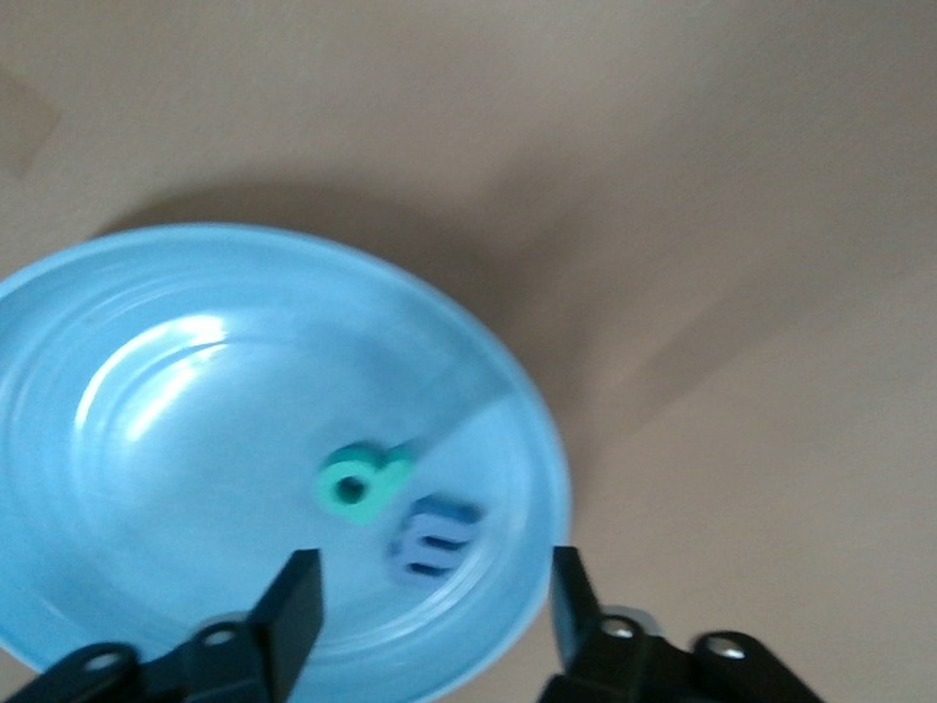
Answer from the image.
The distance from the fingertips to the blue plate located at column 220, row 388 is 8.8 centimetres.
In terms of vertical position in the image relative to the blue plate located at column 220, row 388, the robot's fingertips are further down.
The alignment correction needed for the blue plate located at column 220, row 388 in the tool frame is 6.9 centimetres to the left and 5.1 centimetres up.
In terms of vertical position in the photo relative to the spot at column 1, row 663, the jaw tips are further up.
